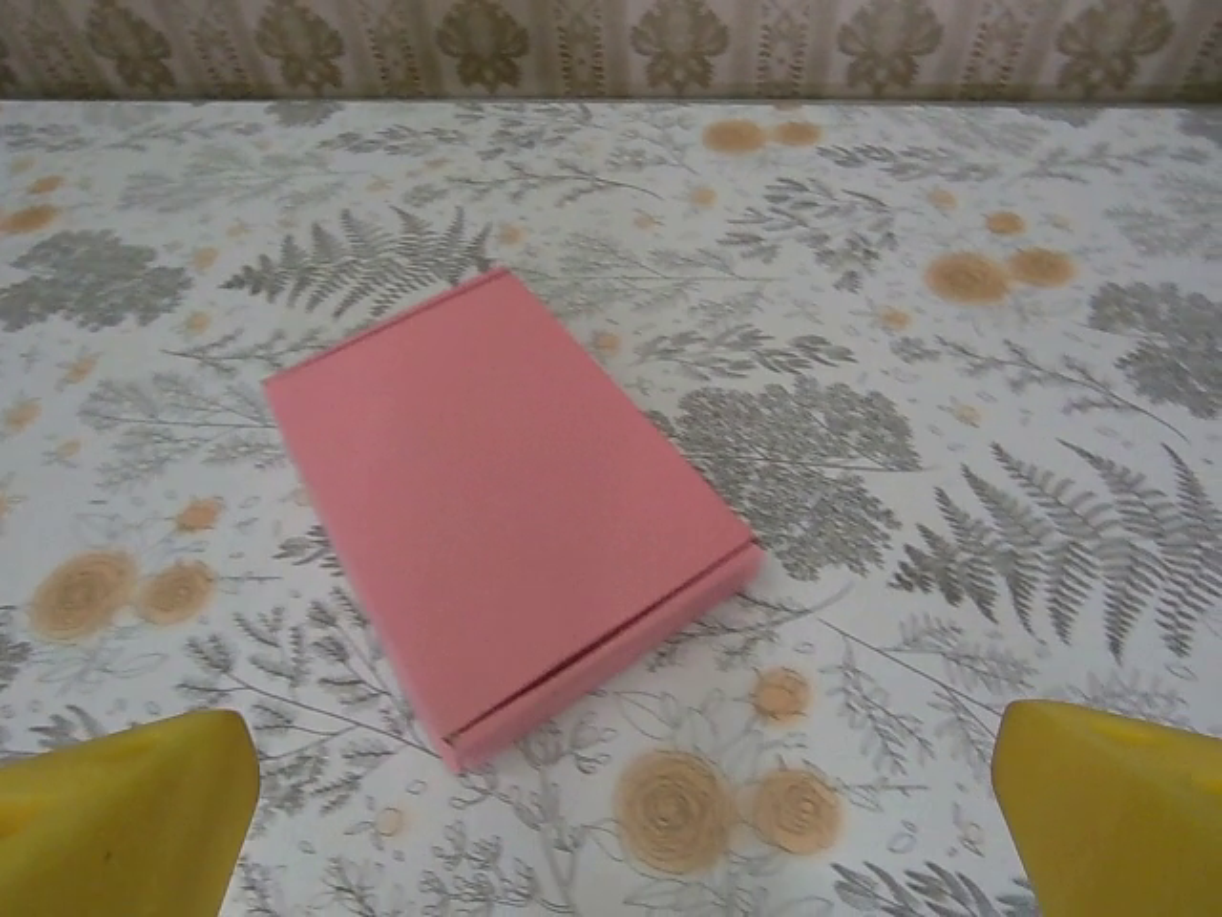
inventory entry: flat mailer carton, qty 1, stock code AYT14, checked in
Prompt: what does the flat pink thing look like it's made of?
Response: cardboard, it seems

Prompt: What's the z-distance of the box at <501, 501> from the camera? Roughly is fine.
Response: 29 cm

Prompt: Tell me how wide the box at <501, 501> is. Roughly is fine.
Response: 13 cm

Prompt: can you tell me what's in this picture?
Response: a flat pink box lies at an angle on a white surface with a grey and orange botanical print, with patterned wallpaper behind it and two yellow gripper tips at the bottom corners.

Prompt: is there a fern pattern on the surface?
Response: yes, there is

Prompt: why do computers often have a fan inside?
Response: it moves air over the hot parts so they don't overheat.

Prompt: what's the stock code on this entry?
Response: AYT14

